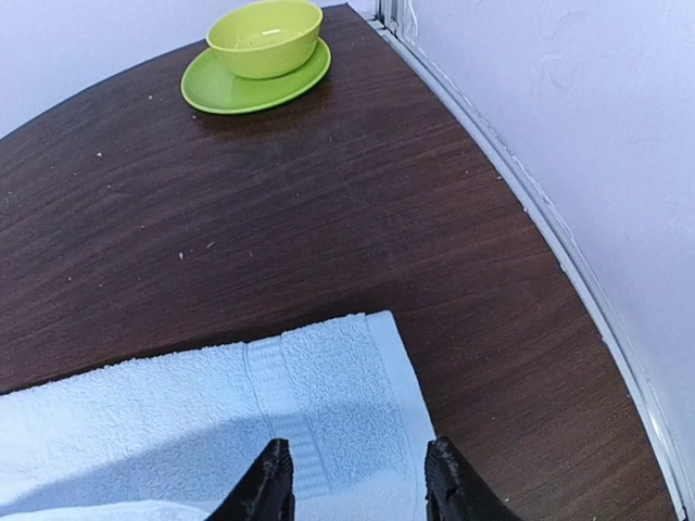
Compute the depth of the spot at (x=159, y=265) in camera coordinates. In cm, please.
The spot at (x=159, y=265) appears at a camera distance of 24.0 cm.
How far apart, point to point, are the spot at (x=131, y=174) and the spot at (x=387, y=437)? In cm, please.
The 3D distance between the spot at (x=131, y=174) and the spot at (x=387, y=437) comes to 29.2 cm.
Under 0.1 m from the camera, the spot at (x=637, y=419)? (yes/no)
no
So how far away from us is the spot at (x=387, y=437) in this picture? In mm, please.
The distance between the lens and the spot at (x=387, y=437) is 176 mm.
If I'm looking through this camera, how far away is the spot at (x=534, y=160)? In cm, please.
In this image, the depth of the spot at (x=534, y=160) is roughly 32.0 cm.
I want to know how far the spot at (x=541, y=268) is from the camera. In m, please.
The estimated depth of the spot at (x=541, y=268) from the camera is 0.235 m.
